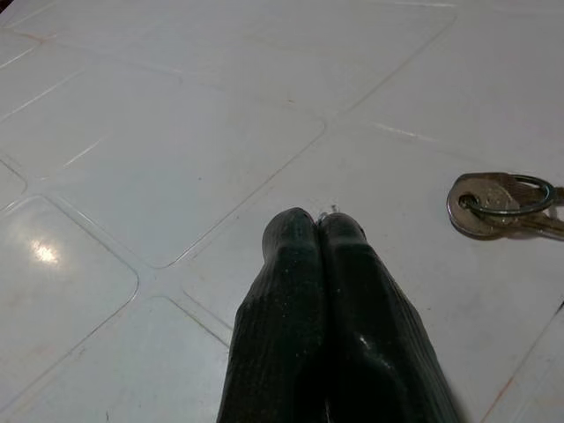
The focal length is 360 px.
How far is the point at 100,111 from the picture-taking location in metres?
0.233

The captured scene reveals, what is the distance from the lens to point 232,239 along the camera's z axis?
145mm

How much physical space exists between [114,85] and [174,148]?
0.334ft

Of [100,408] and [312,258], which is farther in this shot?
[100,408]

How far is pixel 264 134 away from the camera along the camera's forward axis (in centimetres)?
18.1

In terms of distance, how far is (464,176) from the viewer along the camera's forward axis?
0.138 meters

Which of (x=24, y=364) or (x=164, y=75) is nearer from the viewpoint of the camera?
(x=24, y=364)

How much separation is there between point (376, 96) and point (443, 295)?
0.109 m

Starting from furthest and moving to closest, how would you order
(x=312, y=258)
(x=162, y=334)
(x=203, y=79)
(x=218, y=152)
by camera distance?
(x=203, y=79)
(x=218, y=152)
(x=162, y=334)
(x=312, y=258)

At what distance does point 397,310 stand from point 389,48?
7.35 inches

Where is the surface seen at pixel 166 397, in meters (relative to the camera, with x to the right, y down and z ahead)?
(-0.037, 0.061, 0.113)

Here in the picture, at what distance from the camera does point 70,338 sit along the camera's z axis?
0.439 feet

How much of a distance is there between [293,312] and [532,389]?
3.12 inches

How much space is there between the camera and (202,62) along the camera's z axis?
0.799 ft

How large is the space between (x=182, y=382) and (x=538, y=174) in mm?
145

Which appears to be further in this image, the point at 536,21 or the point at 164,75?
the point at 164,75

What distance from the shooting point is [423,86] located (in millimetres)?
179

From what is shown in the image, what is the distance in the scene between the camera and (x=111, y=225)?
0.544 feet

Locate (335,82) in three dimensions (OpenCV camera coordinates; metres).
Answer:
(0.029, -0.069, 0.196)

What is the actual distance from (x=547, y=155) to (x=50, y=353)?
0.662ft

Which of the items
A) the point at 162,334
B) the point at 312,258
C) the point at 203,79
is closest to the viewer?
the point at 312,258

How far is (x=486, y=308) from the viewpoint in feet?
0.355

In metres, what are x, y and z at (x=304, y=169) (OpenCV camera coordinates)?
(0.010, -0.017, 0.160)
